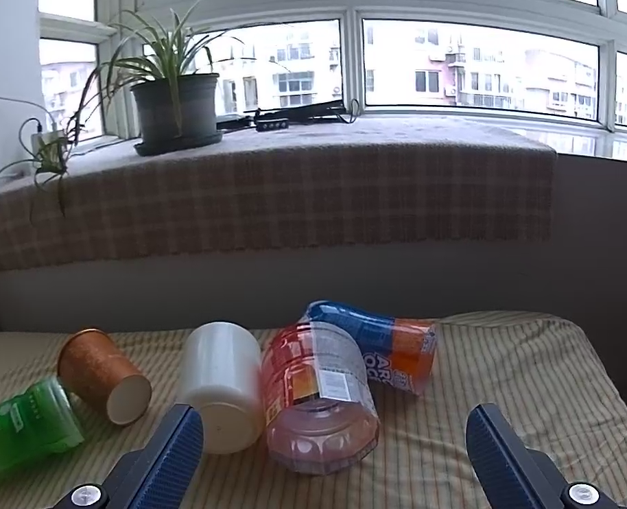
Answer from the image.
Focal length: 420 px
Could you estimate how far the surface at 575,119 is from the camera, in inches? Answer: 47.1 inches.
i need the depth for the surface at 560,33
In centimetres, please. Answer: 107.6 centimetres.
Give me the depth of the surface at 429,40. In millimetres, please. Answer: 1152 millimetres.
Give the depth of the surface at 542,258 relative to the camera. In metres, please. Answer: 0.551 metres.
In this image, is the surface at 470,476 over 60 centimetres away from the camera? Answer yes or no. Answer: No.
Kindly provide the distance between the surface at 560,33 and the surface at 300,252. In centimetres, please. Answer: 121.2 centimetres.
